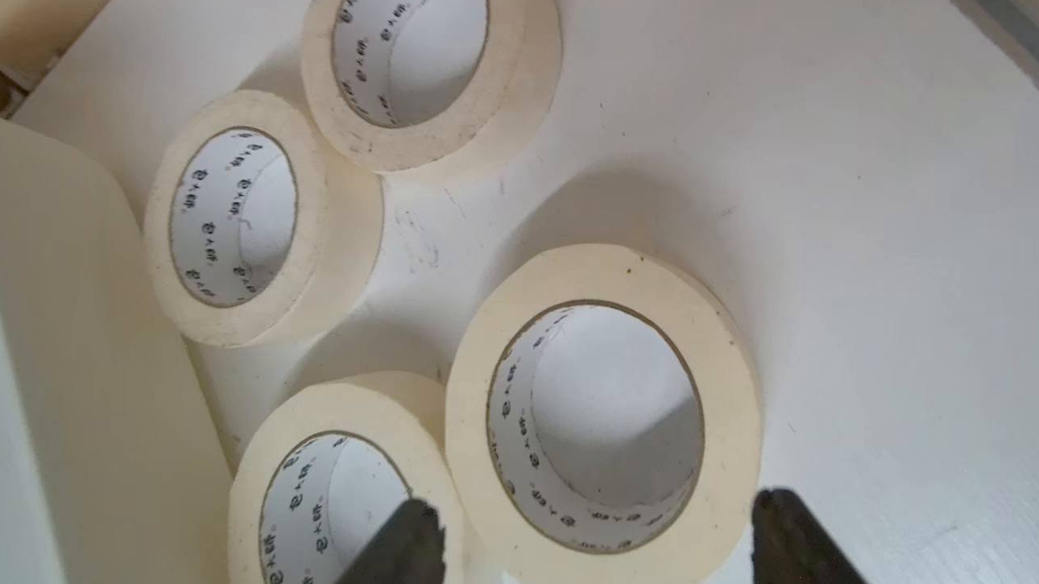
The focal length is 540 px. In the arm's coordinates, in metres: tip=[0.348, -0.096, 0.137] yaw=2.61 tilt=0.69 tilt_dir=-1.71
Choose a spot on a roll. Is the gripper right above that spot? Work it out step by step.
Roll: pixel (598, 557)
Going straight down, the gripper lands at: (681, 417)
Offset right in the image ≈ -0.024 m
Offset up in the image ≈ -0.040 m
Image right, in the arm's axes = (cos(yaw), sin(yaw)) = (cos(2.61), sin(2.61)) = (-0.862, 0.507)
Image up, in the arm's axes = (-sin(yaw), cos(yaw)) = (-0.507, -0.862)
Move = offset right × image right + offset up × image up = -0.024 × (-0.862, 0.507) + (-0.040) × (-0.507, -0.862) = (0.041, 0.022) m
Target = tip + move = (0.348, -0.096) + (0.041, 0.022) = (0.389, -0.074) m
Distance to move = √(0.041² + 0.022²) = 0.047 m
Lined up (within 0.02 m)? 0.047 ≥ 0.02, so no
